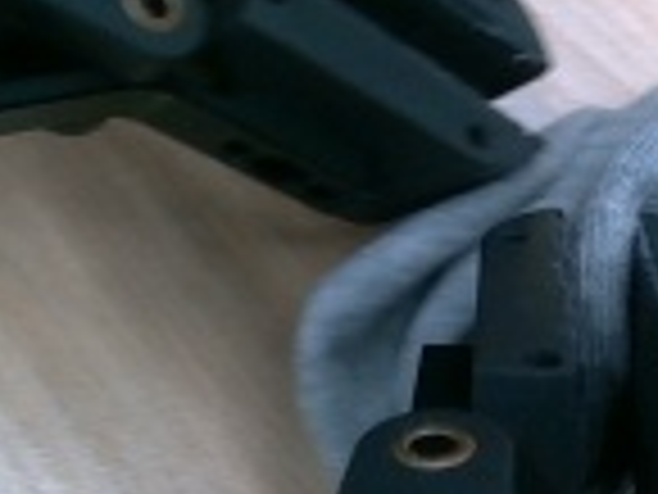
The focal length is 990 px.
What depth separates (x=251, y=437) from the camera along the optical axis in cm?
12.2

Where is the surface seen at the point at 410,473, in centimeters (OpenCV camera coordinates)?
(0.5, 1.5, 6.4)

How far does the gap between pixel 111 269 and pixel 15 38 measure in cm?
5.1

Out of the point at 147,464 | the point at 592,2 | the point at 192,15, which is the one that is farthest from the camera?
the point at 592,2

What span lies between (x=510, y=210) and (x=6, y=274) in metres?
0.07

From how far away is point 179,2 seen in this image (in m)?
0.09

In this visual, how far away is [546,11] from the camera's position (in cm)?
14.7

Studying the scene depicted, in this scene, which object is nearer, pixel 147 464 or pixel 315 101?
pixel 315 101

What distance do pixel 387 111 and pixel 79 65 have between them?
0.03 meters

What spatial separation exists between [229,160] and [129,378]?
1.37 inches

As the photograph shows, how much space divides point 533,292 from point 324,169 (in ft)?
0.11

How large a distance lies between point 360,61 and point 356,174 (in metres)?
0.01

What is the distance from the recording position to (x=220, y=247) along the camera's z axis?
0.13 m

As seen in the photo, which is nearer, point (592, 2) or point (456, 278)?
point (456, 278)

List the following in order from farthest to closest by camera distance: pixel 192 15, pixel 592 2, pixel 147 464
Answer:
pixel 592 2 > pixel 147 464 > pixel 192 15

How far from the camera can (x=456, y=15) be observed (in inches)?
4.40

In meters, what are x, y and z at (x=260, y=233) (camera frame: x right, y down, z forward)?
(-0.008, -0.002, 0.133)

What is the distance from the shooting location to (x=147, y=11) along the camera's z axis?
0.09 m

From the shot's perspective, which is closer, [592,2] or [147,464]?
[147,464]

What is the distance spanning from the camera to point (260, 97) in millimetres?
99

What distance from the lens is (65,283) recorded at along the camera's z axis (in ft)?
0.43

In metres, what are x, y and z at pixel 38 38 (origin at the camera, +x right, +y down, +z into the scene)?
(-0.022, -0.017, 0.084)

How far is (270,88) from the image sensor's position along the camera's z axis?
98 millimetres
